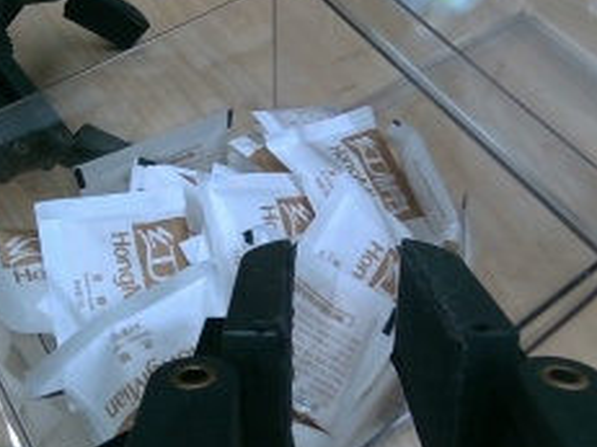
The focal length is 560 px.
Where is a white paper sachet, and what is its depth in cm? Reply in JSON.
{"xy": [115, 236], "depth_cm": 18.9}
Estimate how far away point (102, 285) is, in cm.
18.0
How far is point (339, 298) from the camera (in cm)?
18.8
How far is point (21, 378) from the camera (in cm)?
17.0
